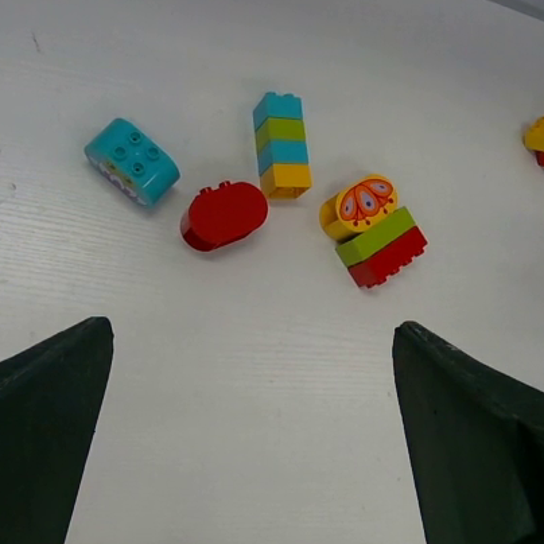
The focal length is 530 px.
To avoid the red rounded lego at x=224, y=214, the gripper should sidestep right.
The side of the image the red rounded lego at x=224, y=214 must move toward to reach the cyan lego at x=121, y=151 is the left.
